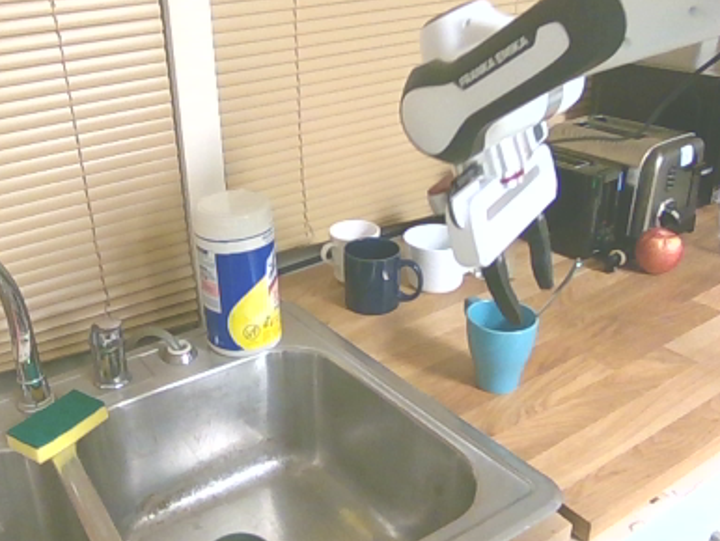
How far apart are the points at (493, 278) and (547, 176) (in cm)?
15.1
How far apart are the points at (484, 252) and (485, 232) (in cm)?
2.2
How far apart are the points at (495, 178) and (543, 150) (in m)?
0.096
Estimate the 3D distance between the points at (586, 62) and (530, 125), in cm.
17.3
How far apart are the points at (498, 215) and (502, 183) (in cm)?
3.5
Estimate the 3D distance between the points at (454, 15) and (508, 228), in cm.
23.4
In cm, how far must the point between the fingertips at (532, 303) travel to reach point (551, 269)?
4.9
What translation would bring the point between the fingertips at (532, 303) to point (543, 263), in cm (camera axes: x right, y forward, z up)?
1.8, 1.3, 4.6
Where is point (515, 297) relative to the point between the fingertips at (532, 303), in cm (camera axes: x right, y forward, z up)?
-3.6, -4.6, 1.0
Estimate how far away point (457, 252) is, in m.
0.789
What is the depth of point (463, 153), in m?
0.675
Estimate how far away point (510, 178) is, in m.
0.804
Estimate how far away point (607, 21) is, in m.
0.504
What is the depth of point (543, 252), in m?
0.882
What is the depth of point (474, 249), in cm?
77.3
